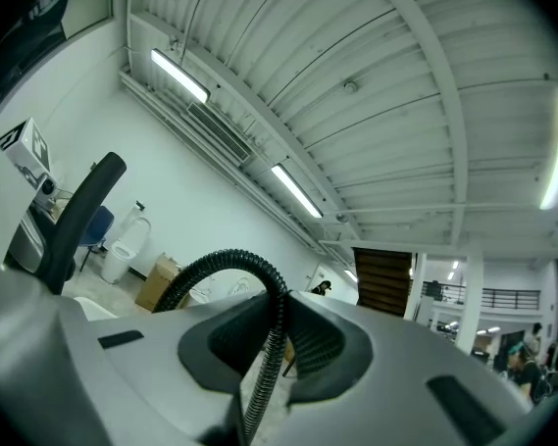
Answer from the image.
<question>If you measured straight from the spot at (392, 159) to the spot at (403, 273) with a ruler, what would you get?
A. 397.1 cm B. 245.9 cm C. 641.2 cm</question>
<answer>B</answer>
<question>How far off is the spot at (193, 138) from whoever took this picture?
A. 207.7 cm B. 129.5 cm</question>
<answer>A</answer>
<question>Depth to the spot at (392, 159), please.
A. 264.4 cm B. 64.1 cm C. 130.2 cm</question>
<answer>C</answer>
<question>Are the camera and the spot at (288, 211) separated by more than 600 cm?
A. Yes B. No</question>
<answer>B</answer>
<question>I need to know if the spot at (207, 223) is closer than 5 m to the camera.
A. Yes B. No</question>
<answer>A</answer>
